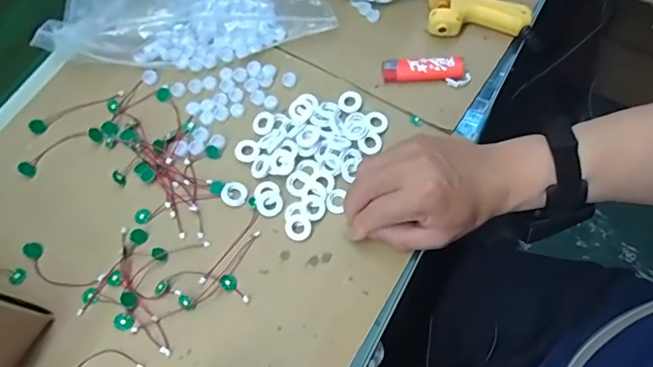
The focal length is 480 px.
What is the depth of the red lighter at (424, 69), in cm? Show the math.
Opposite edges: (382, 71), (464, 68)
Physical size ≈ 8.3 cm
Apparent size = √((464 − 382)² + (71 − 68)²) = 82 px
Distance = focal length × physical size ÷ apparent size = 480 × 8.3 ÷ 82 = 48.6 cm
